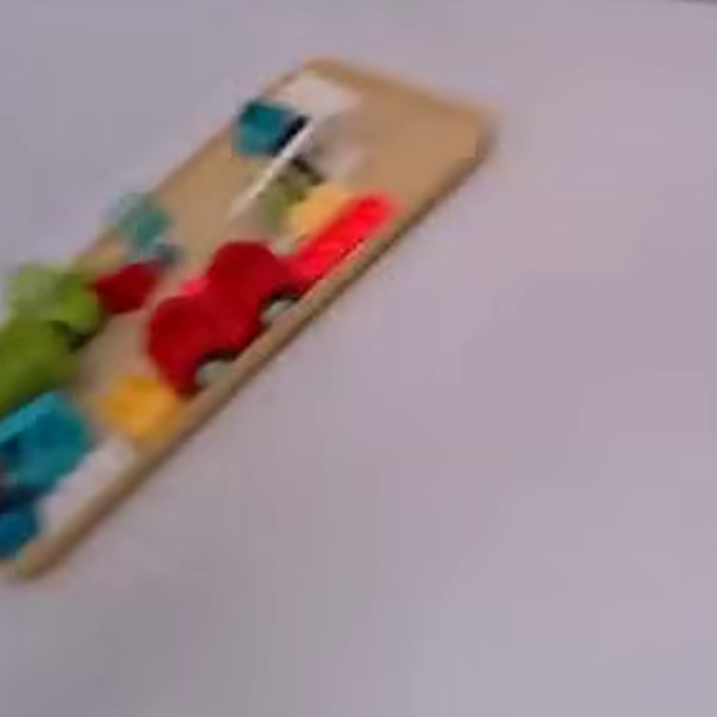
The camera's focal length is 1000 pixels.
Operator: The small yellow block at pixel x=136, y=405 width? Reply in plain English.
Robot: In reality, the small yellow block at pixel x=136, y=405 is 0.037 m wide.
